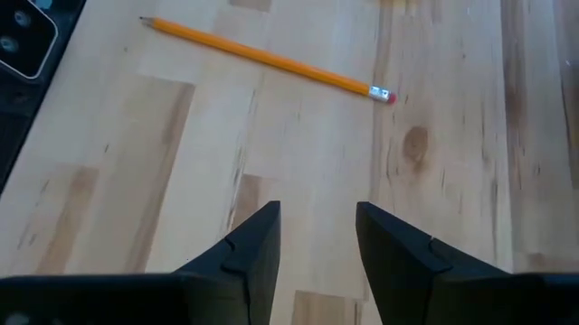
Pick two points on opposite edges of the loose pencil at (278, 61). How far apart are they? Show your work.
True span ≈ 19.2 cm
Edge pixels: (140, 18), (395, 99)
Apparent span = √((395 - 140)² + (99 - 18)²) = 268 px
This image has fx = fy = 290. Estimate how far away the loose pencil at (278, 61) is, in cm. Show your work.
Distance = focal length × true span / apparent span = 290 × 19.2 / 268 = 20.8 cm
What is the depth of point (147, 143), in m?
0.186
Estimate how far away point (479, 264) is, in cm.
6.3
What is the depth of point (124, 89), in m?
0.195
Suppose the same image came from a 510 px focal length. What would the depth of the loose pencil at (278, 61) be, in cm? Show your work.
Distance = focal length × true span / apparent span = 510 × 19.2 / 268 = 36.5 cm
